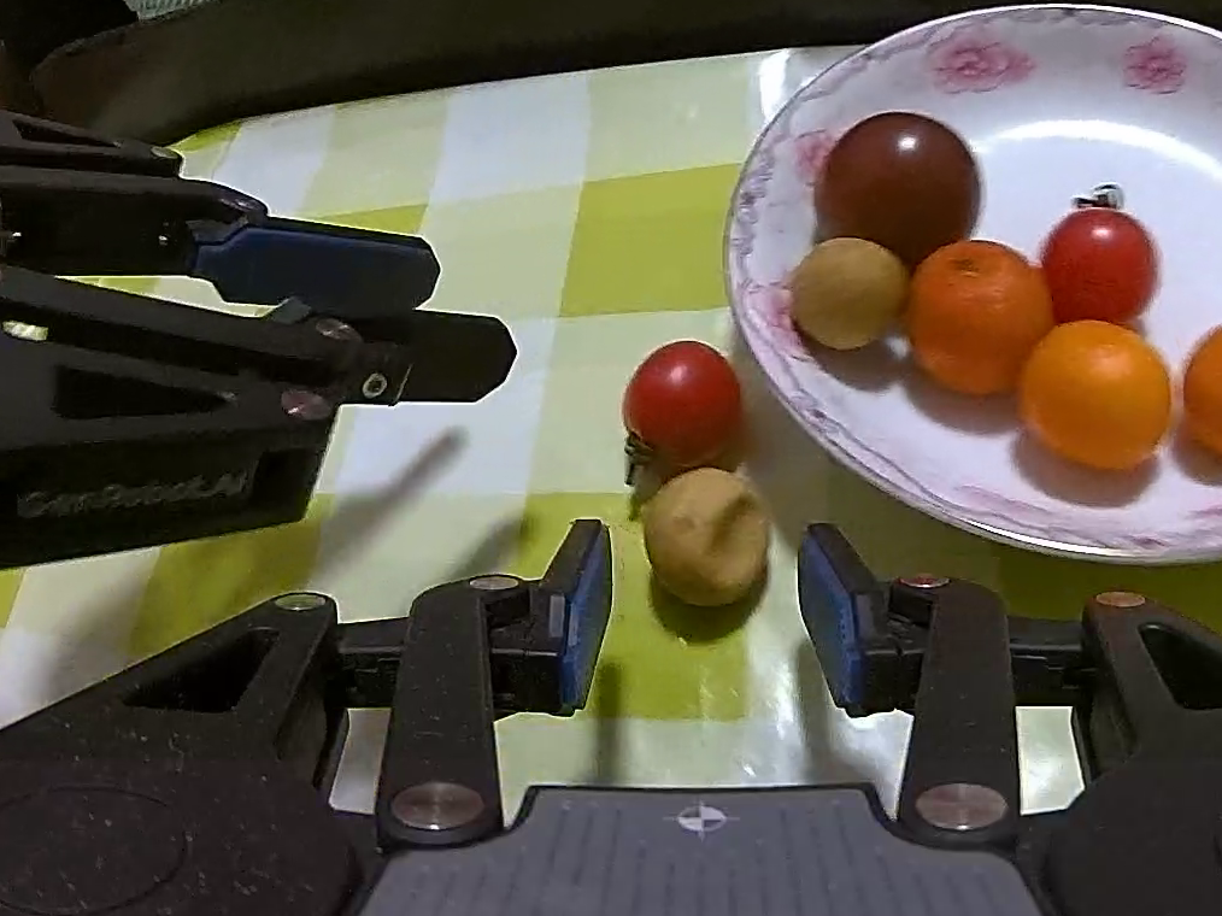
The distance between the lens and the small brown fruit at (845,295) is 7.8in.
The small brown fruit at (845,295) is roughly 1.0in across.
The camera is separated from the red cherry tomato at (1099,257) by 7.5in.
